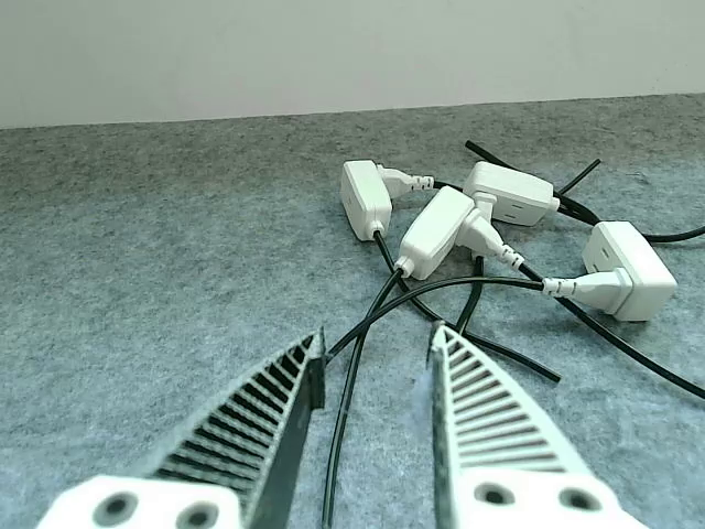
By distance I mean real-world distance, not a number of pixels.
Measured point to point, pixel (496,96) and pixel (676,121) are 15 cm apart.
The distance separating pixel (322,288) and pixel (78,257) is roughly 17 cm.
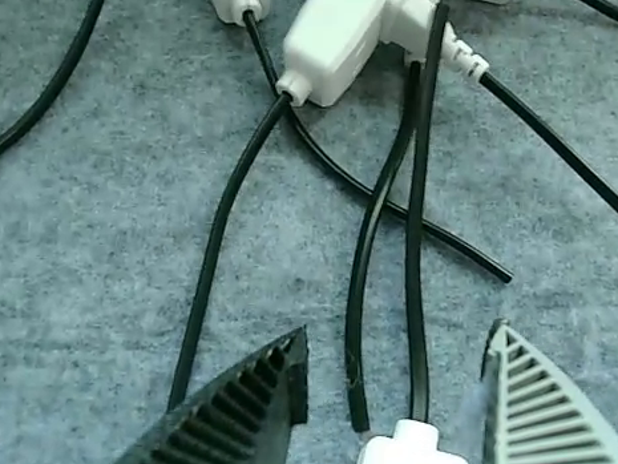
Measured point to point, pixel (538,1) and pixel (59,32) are 19 cm apart.
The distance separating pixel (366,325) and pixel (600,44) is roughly 15 cm.
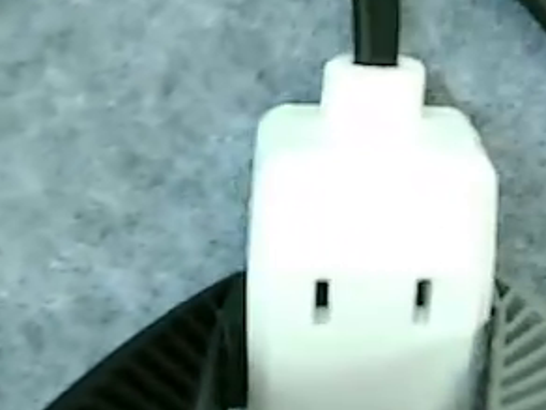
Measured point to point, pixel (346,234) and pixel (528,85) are 3 cm apart.
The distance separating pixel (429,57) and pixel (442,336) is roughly 4 cm.
